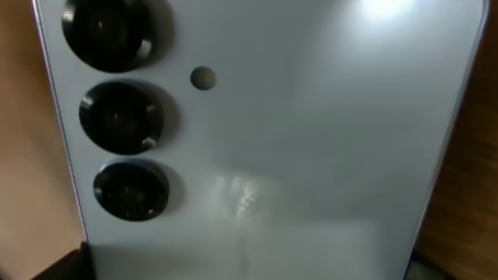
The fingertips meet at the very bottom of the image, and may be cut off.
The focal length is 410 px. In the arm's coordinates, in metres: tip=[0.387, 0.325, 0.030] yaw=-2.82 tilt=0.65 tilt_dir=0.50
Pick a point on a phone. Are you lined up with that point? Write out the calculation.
Phone: at (278, 121)
Where the gripper would land, going straight down: (247, 271)
Error right in the picture ≈ 0.006 m
Error up in the picture ≈ 0.042 m
Picture right, in the arm's axes = (cos(yaw), sin(yaw)) = (cos(-2.82), sin(-2.82)) = (-0.949, -0.316)
Picture up, in the arm's axes = (-sin(yaw), cos(yaw)) = (0.316, -0.949)
Move = error right × picture right + error up × picture up = 0.006 × (-0.949, -0.316) + 0.042 × (0.316, -0.949) = (0.008, -0.042) m
Goal = tip + move = (0.387, 0.325) + (0.008, -0.042) = (0.395, 0.283) m
Length of the move = √(0.008² + (-0.042)²) = 0.043 m
Lined up (within 0.02 m)? 0.043 ≥ 0.02, so no
